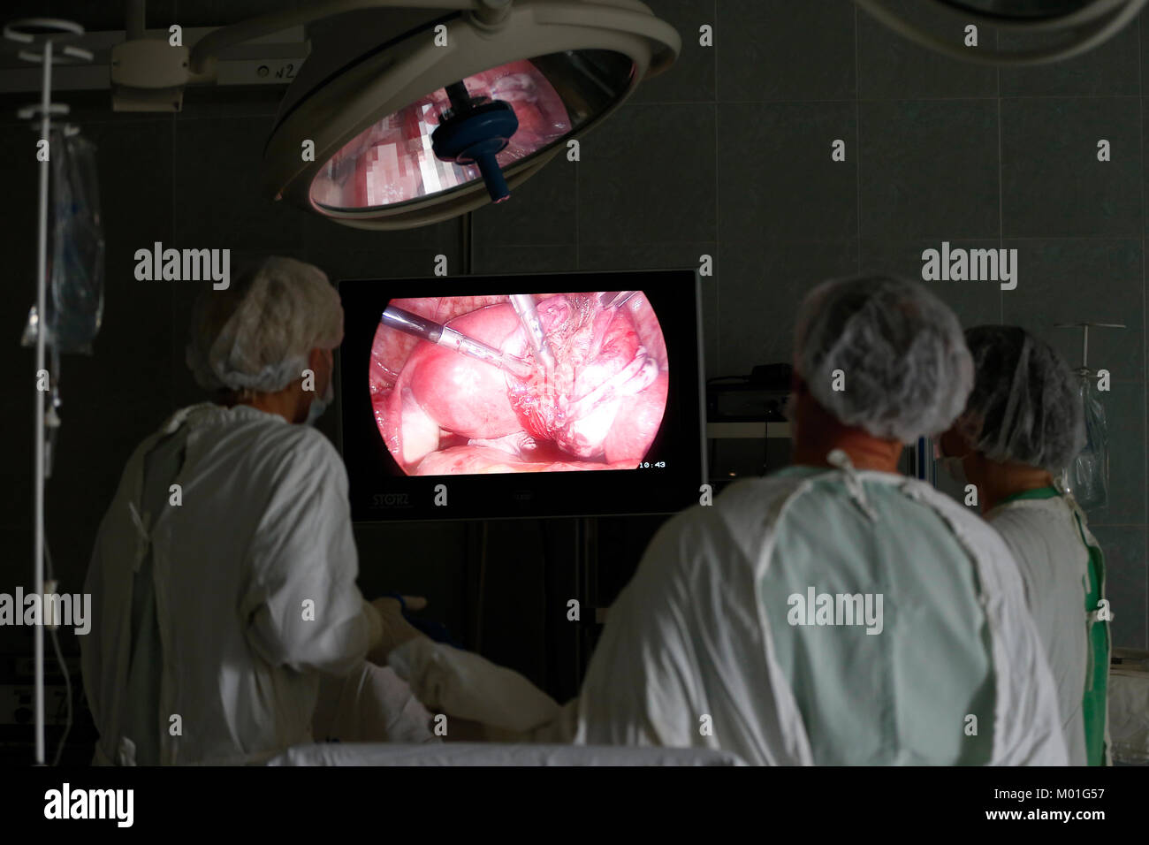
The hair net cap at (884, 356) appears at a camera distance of 2045 millimeters.
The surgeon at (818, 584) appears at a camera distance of 1993 millimeters.
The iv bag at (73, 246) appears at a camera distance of 1979 millimeters.
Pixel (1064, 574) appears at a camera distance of 2355 millimeters.
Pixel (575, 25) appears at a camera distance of 1844 millimeters.
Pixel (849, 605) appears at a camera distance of 1985 millimeters.
